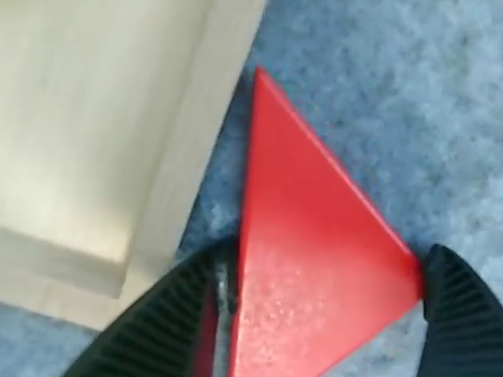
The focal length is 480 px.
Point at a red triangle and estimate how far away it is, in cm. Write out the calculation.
Position in the image: (329, 275)
Endpoints: (241, 244), (416, 259)
Apparent size = sqrt((416 - 241)**2 + (259 - 244)**2) = 176 px
Actual size ~ 4.0 cm
Distance = focal length * actual size / apparent size = 480 * 4.0 / 176 = 10.9 cm
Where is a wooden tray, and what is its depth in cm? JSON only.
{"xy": [89, 68], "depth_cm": 10.6}
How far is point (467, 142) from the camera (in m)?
0.11
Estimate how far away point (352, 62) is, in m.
0.11
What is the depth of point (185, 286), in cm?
10.0
